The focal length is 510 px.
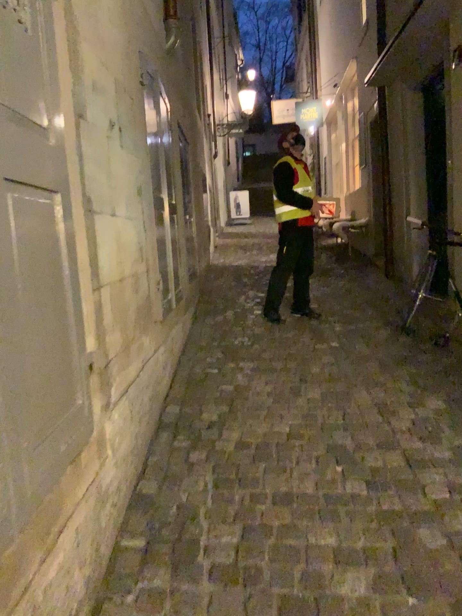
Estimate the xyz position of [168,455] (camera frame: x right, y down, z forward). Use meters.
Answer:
(-0.29, 0.72, 2.40)

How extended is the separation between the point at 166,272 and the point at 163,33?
2048mm

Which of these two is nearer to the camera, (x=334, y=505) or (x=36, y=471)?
(x=36, y=471)

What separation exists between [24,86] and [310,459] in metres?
1.87

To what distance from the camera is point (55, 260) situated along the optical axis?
142 cm

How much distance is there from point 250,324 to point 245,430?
2.05 metres

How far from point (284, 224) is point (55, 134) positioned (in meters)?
3.41

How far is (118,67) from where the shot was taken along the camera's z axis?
2365mm

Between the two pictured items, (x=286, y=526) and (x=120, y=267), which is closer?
(x=286, y=526)

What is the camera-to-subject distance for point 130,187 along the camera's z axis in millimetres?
2543

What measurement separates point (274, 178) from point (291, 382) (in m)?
2.12

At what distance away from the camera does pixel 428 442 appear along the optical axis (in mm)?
2439

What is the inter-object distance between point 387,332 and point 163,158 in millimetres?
2216

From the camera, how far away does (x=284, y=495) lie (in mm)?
2066

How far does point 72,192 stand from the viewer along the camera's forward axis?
5.18ft

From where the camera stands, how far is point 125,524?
1.89m

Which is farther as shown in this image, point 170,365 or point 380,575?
point 170,365

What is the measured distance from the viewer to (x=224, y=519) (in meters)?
1.92

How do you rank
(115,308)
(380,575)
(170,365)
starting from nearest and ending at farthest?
(380,575) < (115,308) < (170,365)

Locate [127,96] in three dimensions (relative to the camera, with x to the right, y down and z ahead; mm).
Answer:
(-506, -1013, 2533)

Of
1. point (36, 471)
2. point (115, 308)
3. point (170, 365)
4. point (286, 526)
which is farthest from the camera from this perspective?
point (170, 365)

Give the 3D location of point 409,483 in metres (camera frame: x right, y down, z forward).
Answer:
(0.74, 0.76, 2.13)

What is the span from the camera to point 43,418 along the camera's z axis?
1.27m
